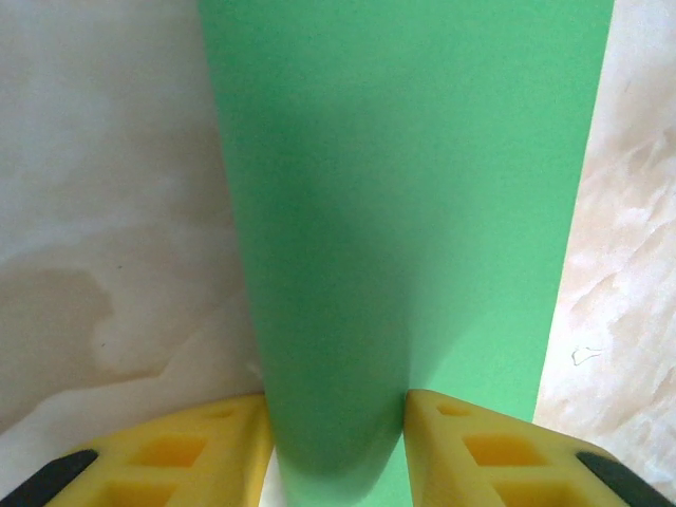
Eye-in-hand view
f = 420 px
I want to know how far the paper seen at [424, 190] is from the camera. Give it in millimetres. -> 83
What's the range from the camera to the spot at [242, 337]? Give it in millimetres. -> 82
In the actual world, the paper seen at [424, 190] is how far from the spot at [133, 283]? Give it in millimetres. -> 56
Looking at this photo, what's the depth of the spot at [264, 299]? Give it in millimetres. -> 77
